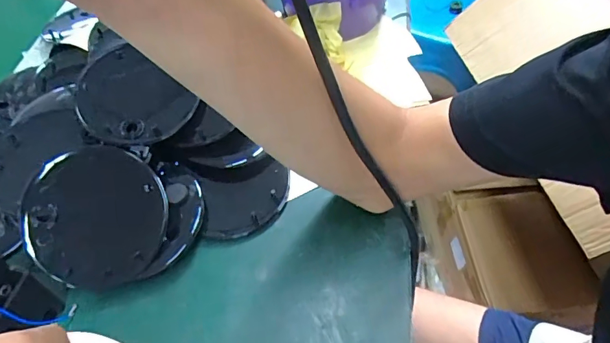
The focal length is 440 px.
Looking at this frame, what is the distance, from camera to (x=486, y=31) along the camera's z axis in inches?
29.24

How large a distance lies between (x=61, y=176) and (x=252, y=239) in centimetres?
14.9

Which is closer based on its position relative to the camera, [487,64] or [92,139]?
[92,139]

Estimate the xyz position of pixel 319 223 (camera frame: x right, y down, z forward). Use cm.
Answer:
(1.2, 4.3, 35.9)

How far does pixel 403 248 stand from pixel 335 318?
77 millimetres

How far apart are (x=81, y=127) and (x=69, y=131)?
0.012 m

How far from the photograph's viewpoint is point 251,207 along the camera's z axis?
36.3 cm

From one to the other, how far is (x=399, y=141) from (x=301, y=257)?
0.401 feet

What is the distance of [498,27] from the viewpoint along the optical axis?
2.425ft

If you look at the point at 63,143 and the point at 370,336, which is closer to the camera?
the point at 370,336

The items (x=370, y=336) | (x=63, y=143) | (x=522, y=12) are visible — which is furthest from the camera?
(x=522, y=12)

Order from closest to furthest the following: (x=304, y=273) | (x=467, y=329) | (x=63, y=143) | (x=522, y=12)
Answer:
(x=304, y=273) → (x=63, y=143) → (x=467, y=329) → (x=522, y=12)

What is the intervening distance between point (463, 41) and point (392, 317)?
0.593 meters

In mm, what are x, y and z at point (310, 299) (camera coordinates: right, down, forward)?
(4, 95, 323)

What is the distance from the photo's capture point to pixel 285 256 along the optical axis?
1.130ft

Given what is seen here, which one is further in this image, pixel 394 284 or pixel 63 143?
pixel 63 143

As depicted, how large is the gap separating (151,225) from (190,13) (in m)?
0.202

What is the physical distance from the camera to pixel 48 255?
0.318m

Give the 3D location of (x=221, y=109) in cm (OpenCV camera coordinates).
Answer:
(-4.4, -3.3, 23.2)

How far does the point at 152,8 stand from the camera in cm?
17.3

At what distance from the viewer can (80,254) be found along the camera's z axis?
0.324 m

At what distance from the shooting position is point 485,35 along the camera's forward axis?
0.742 metres

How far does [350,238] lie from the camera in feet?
1.157
